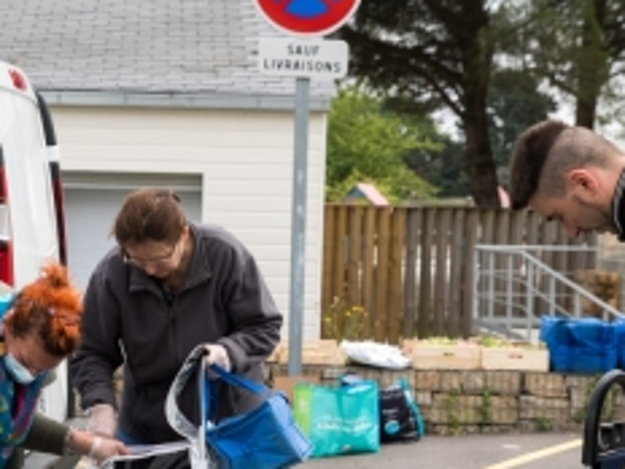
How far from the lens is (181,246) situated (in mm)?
5167

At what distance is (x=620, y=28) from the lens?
30252 mm

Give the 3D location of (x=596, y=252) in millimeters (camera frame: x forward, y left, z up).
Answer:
(21935, -3590, -236)

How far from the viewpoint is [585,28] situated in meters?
28.8

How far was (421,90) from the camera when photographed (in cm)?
3099

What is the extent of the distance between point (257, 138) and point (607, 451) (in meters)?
10.8

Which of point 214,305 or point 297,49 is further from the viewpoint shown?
point 297,49

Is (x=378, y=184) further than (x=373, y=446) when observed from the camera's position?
Yes

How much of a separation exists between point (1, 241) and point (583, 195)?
3081 millimetres

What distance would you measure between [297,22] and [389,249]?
9133mm

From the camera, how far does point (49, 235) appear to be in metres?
7.32

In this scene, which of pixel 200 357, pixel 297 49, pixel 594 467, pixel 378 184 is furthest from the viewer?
pixel 378 184

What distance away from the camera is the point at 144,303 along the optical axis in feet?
17.5

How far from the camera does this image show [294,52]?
9704mm

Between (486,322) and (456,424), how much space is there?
653cm

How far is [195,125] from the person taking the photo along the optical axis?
14.9 meters

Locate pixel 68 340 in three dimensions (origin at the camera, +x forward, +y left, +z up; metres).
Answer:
(4.41, 0.64, -0.28)

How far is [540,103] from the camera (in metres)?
31.0

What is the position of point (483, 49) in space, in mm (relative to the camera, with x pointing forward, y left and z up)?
(29099, -2848, 3081)

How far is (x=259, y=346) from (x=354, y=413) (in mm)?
5346

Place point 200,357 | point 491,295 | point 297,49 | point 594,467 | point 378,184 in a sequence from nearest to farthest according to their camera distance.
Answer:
point 594,467
point 200,357
point 297,49
point 491,295
point 378,184

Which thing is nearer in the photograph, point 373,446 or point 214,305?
point 214,305

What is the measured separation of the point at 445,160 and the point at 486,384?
208 feet
